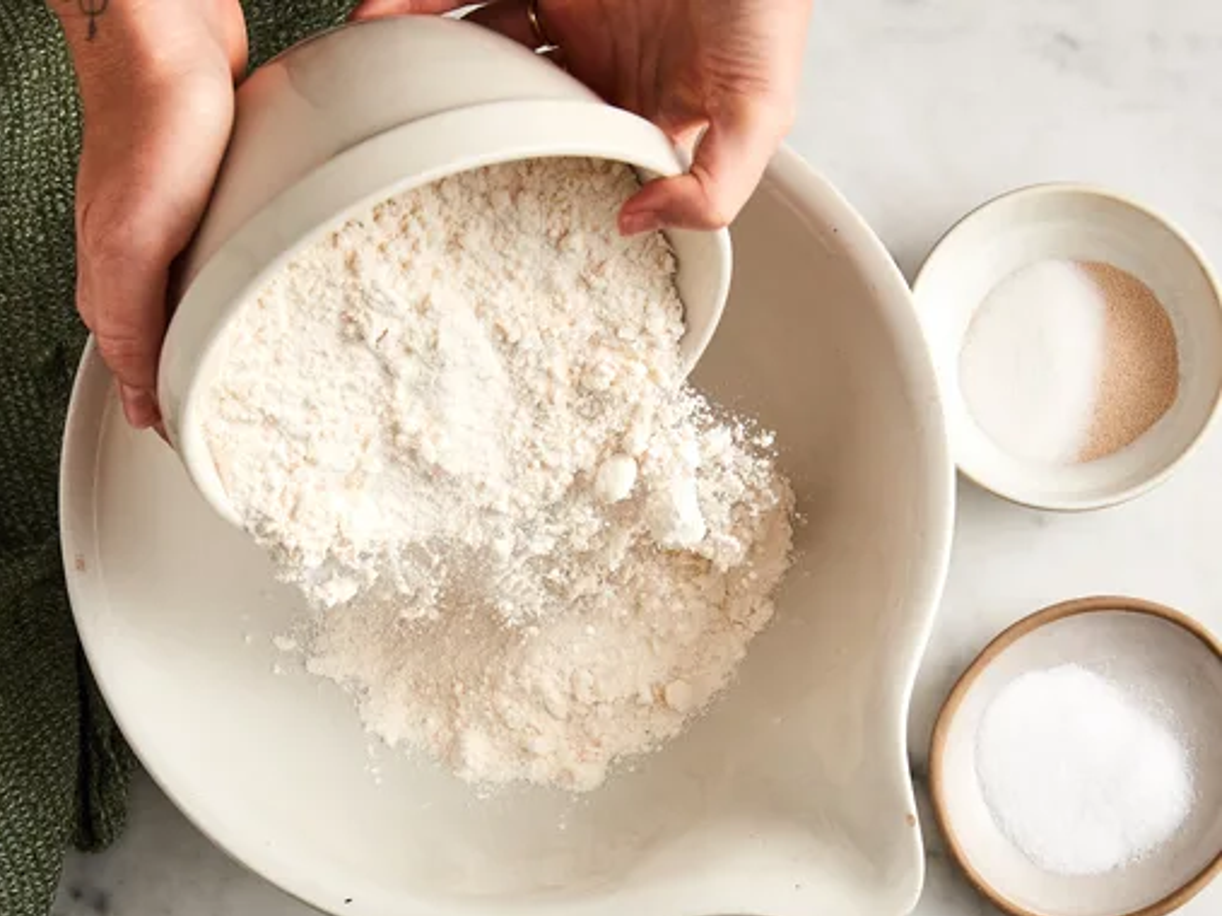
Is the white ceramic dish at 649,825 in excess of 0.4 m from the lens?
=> yes
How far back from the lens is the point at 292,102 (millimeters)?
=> roughly 717 mm
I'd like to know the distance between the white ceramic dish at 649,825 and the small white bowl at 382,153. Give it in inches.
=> roughly 11.0 in
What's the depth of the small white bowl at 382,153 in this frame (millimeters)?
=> roughly 687 mm
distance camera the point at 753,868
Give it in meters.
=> roughly 0.827 m
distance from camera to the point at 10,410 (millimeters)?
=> roughly 916 mm
